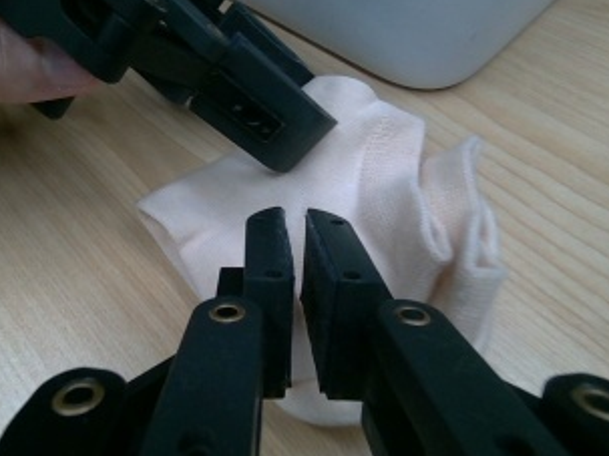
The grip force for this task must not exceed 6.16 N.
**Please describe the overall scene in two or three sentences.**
A crumpled, pale fabric item lies on a light surface with a wood grain. Black jaws extend over it from the bottom of the picture, and another black device reaches in from the upper left, where part of a person's hand is visible. A smooth, pale grey or white object stands at the top edge.

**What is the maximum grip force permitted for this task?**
6.16 N

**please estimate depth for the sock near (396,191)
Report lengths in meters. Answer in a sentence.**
From where the picture was taken, the sock near (396,191) is about 0.119 m away.

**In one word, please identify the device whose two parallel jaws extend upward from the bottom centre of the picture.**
Gripper

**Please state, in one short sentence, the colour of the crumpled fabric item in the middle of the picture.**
The fabric item is a pale, slightly pinkish white.

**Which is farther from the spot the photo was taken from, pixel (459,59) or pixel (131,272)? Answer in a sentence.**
From the camera's viewpoint, the farther of pixel (459,59) and pixel (131,272) is pixel (459,59).

